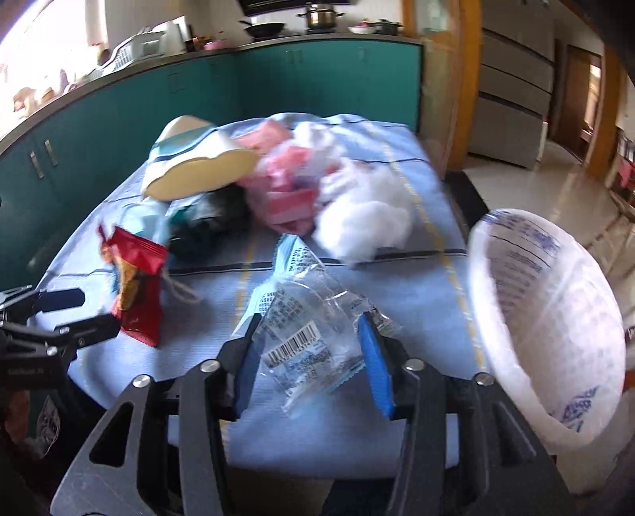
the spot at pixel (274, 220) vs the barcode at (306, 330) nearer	the barcode at (306, 330)
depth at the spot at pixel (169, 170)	14.7 centimeters
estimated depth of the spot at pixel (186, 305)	16.3 centimeters
